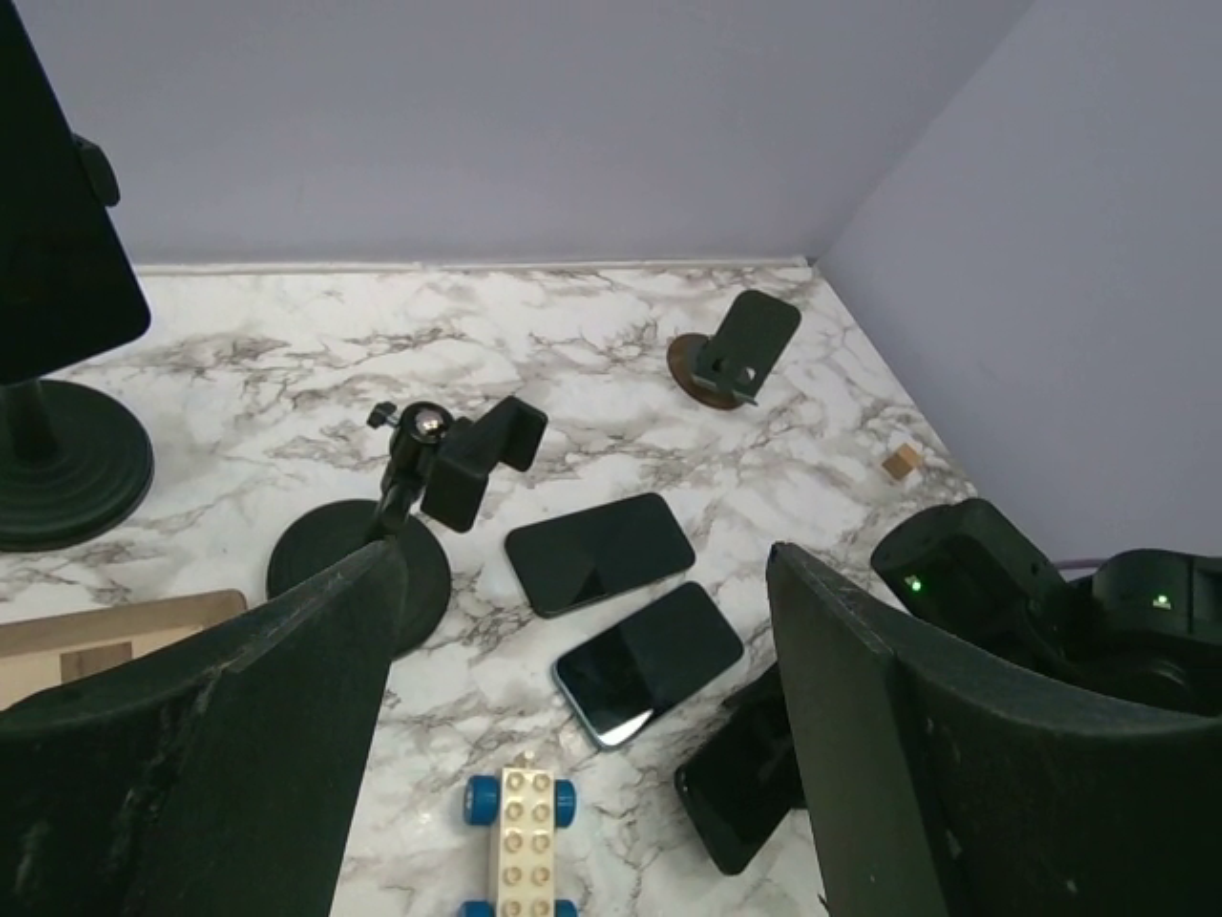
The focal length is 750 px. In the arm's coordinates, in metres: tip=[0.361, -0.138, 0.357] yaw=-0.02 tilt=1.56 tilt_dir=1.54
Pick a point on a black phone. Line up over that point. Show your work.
Black phone: pixel (739, 784)
Going straight down, the gripper lands at: (335, 876)
Gap right in the image ≈ 0.231 m
Gap up in the image ≈ 0.064 m
Image right, in the arm's axes = (cos(yaw), sin(yaw)) = (cos(-0.02), sin(-0.02)) = (1.000, -0.020)
Image up, in the arm's axes = (-sin(yaw), cos(yaw)) = (0.020, 1.000)
Move = gap right · image right + gap up · image up = 0.231 · (1.000, -0.020) + 0.064 · (0.020, 1.000) = (0.232, 0.059) m
Target = tip + move = (0.361, -0.138) + (0.232, 0.059) = (0.593, -0.079) m
Distance to move = √(0.232² + 0.059²) = 0.239 m
Lined up to begin with (within 0.02 m)? 0.239 ≥ 0.02, so no
